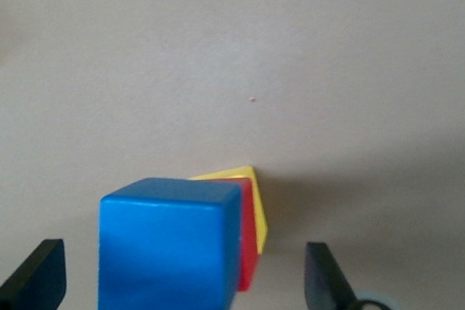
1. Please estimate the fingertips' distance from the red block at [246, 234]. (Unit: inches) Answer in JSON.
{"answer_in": 1.6}
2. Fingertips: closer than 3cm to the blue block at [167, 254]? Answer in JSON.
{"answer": true}
